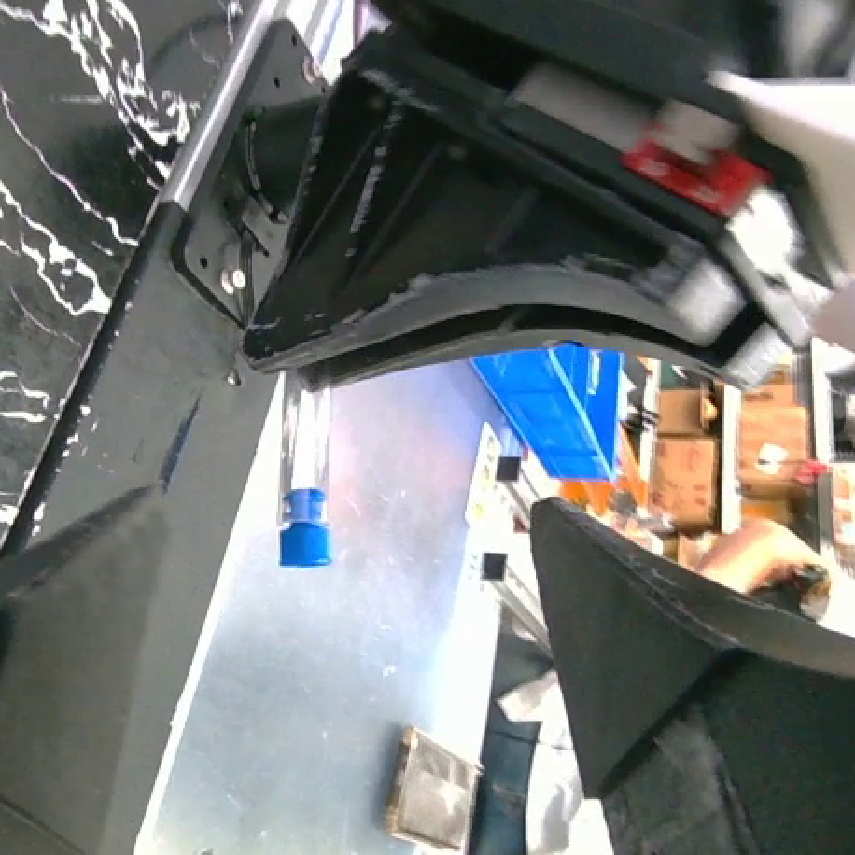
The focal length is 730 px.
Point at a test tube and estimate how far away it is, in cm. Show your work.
Location: (308, 406)
Edge pixels: (306, 381), (306, 566)
Size in the image = 566 - 381 = 185 px
True size ~ 4.8 cm
Distance = focal length * true size / size in the image = 730 * 4.8 / 185 = 18.9 cm
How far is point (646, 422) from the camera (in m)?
3.508
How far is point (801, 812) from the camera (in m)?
0.063
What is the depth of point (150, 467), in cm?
35.6
